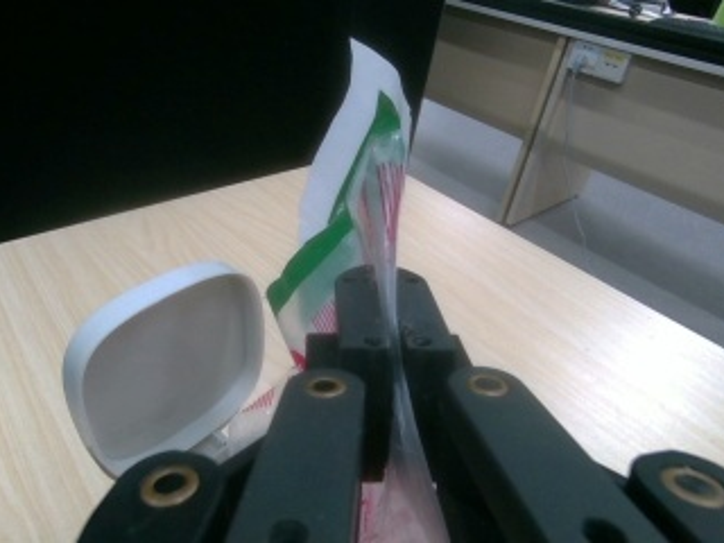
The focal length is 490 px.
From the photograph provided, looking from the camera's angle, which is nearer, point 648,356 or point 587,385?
point 587,385

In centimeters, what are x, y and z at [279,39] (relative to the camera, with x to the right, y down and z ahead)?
(-11.8, -32.9, 68.9)

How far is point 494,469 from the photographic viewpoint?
5.6 cm

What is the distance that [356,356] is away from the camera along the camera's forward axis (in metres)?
0.08

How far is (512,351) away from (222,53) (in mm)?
520

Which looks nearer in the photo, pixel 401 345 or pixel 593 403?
pixel 401 345

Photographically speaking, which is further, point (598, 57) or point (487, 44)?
point (487, 44)

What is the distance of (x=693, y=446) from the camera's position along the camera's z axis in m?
0.36

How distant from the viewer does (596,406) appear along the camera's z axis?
38.0 centimetres

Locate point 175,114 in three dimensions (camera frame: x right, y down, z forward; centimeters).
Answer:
(-24.6, -20.7, 63.0)

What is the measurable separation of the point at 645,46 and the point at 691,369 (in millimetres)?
1172

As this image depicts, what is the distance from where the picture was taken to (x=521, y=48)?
1567 millimetres

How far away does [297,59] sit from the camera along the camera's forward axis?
0.73m

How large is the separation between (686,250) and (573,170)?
1.645 feet

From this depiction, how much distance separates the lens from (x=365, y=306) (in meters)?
0.09

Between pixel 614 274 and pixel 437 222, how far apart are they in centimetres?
136.3

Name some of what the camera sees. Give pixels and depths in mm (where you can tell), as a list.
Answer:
- film [360,148]
- lid [168,354]: 165 mm

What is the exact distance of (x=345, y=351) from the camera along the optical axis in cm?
8.1
